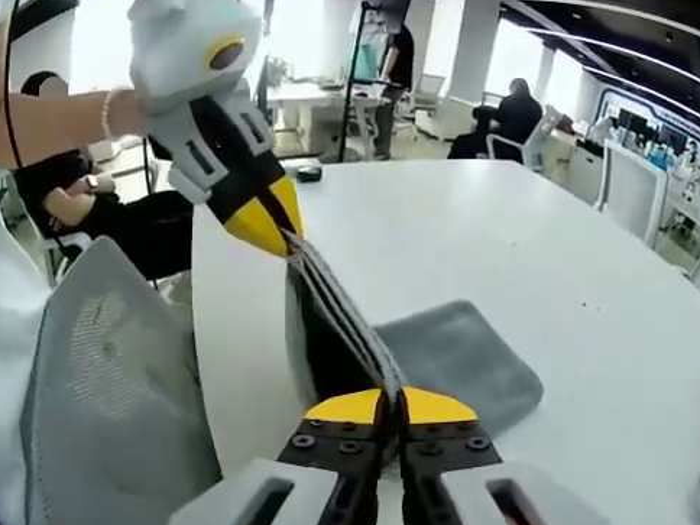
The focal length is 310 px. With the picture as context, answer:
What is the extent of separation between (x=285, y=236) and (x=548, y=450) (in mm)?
342

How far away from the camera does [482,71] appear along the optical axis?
3.655m

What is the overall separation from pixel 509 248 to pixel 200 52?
599mm

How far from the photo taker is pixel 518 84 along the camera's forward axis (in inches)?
74.15

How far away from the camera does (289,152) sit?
9.725ft

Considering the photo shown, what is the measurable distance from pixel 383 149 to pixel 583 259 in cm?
249.0

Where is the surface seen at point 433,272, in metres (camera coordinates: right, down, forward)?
(0.133, 0.017, 0.480)

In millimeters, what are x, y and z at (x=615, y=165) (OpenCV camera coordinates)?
(1111, -410, 883)

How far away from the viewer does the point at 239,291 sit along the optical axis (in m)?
0.416

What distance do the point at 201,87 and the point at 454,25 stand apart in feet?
15.419

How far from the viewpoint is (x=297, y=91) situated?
7.644 ft

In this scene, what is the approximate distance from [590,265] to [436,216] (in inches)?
15.00

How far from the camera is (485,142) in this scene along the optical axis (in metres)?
2.042

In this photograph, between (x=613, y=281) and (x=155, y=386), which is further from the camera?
(x=613, y=281)

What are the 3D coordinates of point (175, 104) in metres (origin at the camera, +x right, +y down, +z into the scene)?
(-0.113, -0.097, 0.151)

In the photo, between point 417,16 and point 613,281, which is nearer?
point 613,281

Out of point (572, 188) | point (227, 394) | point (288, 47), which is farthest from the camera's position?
point (288, 47)

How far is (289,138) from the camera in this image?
3350mm

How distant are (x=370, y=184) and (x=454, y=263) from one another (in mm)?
340

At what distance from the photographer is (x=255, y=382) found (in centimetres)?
30.6

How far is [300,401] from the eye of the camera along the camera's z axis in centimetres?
29.3

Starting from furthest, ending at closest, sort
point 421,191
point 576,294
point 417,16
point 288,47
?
point 417,16, point 288,47, point 421,191, point 576,294
